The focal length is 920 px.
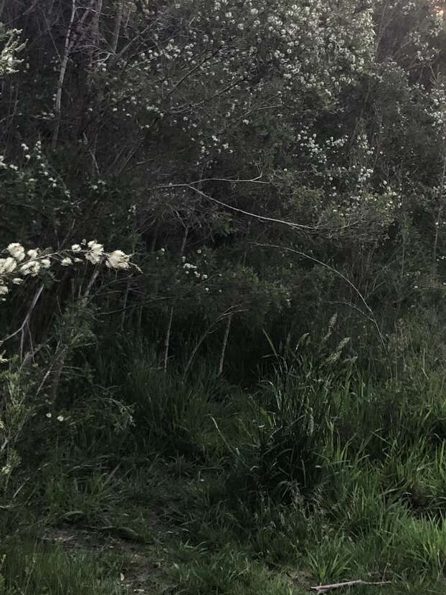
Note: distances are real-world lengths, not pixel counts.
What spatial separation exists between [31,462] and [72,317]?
1.18 m

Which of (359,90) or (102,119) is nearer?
(102,119)

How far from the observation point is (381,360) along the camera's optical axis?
6.97 metres

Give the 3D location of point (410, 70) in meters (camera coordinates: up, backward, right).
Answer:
(3.00, -11.88, 2.48)

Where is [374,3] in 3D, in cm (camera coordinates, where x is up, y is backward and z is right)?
(328, -1002, 169)

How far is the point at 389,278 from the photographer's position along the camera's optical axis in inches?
321

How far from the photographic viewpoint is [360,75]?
9444 mm

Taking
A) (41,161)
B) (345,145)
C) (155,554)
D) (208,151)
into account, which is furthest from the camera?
(345,145)

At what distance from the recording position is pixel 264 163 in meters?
7.83

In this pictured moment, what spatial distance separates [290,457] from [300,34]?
3.91m

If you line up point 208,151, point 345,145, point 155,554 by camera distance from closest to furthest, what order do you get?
point 155,554
point 208,151
point 345,145

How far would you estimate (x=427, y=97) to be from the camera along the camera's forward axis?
10327 mm

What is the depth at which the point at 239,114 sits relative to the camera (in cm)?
739

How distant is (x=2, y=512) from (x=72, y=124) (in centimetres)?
327

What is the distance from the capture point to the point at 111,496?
19.0ft

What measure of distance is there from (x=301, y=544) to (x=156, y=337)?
298cm

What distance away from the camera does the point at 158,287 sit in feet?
23.7

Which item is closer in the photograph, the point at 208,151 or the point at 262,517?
the point at 262,517

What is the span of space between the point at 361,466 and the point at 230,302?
6.46 feet

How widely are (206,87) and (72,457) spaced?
291 centimetres

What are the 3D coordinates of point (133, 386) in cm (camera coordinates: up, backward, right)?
(-65, -690, -66)

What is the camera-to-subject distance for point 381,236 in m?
8.12

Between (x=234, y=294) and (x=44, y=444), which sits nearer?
(x=44, y=444)
